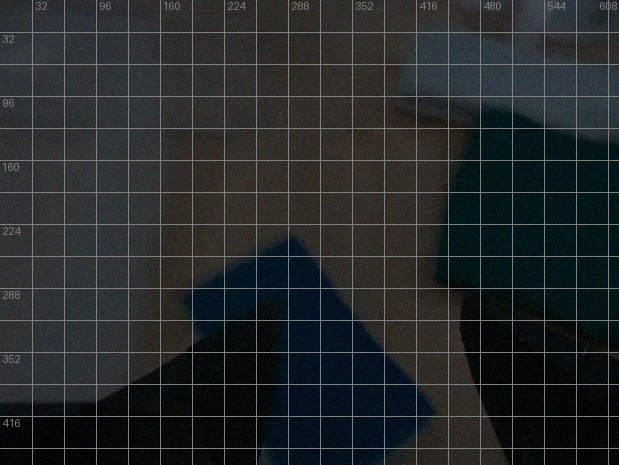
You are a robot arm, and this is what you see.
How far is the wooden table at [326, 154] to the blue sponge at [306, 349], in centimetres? 13.4
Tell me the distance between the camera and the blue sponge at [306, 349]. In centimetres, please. 19.0
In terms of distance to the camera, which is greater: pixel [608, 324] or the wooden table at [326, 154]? wooden table at [326, 154]
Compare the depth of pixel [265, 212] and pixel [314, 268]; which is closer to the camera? pixel [314, 268]
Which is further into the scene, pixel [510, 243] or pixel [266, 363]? pixel [510, 243]
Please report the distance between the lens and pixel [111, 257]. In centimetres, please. 23.1
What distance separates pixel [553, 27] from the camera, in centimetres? 36.3
